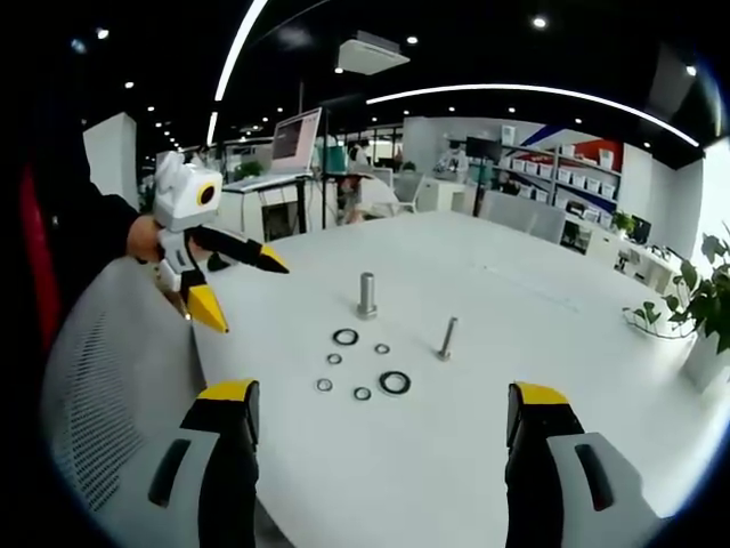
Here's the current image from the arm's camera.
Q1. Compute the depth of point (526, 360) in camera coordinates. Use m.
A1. 0.268 metres

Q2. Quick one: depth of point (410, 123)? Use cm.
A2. 443.5 centimetres

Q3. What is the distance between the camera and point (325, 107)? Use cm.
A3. 164.4 centimetres

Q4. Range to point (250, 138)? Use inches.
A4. 152.4 inches

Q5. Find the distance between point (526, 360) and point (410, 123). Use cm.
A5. 546.6 centimetres

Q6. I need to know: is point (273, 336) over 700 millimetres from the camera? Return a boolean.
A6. false

